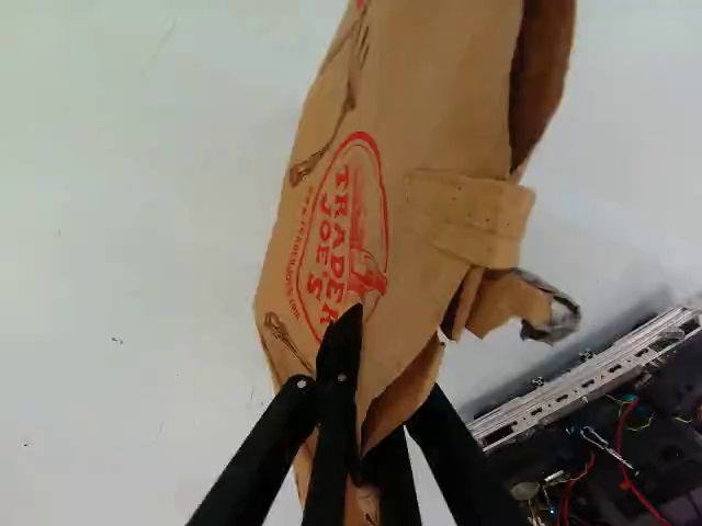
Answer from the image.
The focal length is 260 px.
Estimate depth: pixel (256, 63). 13.1 in
Let me know the depth of pixel (629, 127). 14.9 in
Give me the range from the camera to pixel (584, 190). 16.2 in
What distance separates pixel (98, 476) from the camera? 24.9 in
Work out which of pixel (177, 340) and pixel (422, 478) is closer to the camera. Pixel (177, 340)
Compute the depth of pixel (289, 484) in camera coordinates. 26.0 in
